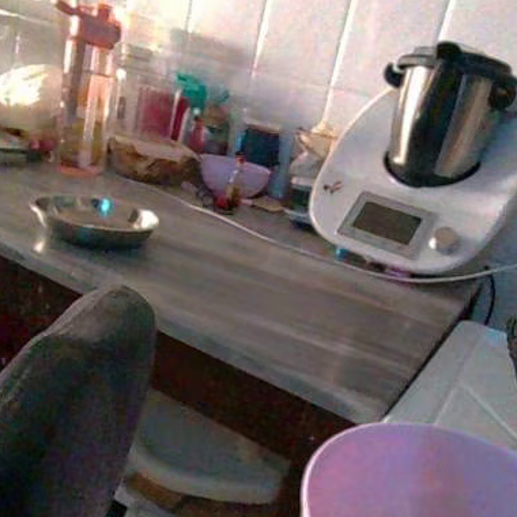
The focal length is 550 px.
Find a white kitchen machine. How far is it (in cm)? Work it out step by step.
Pixel: (408, 193)
Edges: (371, 259), (499, 62)
Apparent span = sqrt((499 - 371)^2 + (259 - 62)^2) = 235 px
Real span: about 31.1 cm
Depth = focal length * real span / apparent span = 550 * 31.1 / 235 = 72.8 cm
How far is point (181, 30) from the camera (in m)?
1.170
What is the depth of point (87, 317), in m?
0.081
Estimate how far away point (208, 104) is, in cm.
113.2
